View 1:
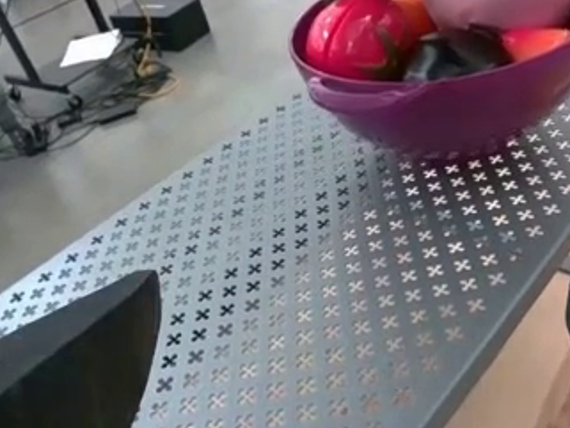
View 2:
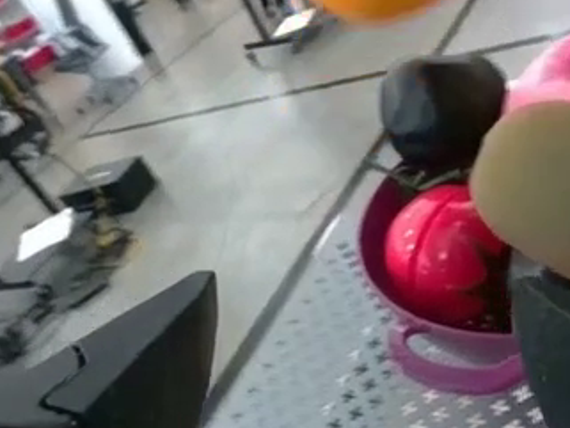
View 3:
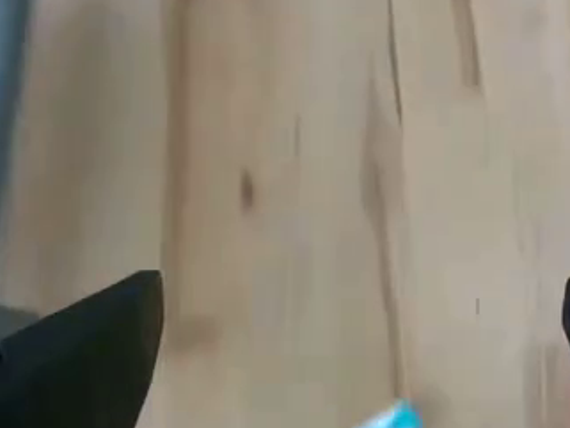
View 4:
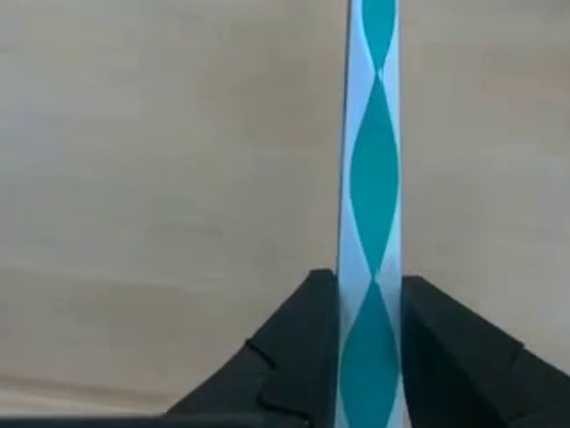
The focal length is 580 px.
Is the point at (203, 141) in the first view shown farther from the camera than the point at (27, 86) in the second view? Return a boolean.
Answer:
false
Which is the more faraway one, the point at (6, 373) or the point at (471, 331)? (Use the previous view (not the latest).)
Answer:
the point at (471, 331)
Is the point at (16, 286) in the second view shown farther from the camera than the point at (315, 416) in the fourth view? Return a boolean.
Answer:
true
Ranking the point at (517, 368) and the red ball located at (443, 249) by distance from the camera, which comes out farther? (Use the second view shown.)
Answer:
the red ball located at (443, 249)
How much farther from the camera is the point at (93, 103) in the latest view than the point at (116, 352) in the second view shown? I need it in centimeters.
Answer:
8.2 cm
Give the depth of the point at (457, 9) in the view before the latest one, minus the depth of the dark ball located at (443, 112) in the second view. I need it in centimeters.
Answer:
7.4 cm
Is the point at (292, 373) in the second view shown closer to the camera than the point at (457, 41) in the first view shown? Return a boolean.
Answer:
false
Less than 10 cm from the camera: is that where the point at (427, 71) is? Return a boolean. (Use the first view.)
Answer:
false
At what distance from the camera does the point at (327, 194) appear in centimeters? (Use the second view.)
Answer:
roughly 244.6 cm
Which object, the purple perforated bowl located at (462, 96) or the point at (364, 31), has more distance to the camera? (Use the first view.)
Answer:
the point at (364, 31)
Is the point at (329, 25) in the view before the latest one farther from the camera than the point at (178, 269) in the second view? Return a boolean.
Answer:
false
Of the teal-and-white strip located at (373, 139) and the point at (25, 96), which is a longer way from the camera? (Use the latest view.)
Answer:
the point at (25, 96)
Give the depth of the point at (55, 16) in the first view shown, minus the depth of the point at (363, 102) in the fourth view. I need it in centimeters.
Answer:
393.5 cm
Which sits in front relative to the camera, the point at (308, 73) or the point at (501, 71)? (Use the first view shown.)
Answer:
the point at (501, 71)
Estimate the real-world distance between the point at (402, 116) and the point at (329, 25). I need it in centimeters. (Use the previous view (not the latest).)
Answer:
roughly 7.1 cm
